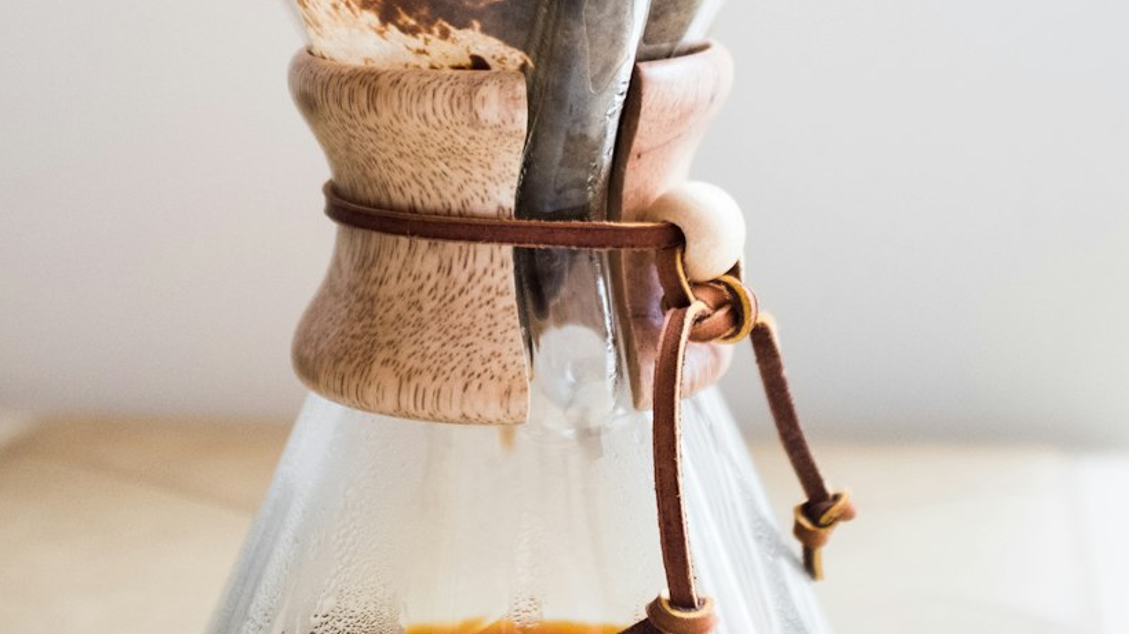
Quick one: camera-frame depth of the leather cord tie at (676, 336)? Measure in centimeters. 58.8 centimeters
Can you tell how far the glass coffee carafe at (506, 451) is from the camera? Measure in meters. 0.604 meters
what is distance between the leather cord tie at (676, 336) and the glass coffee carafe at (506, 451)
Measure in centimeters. 4.5 centimeters
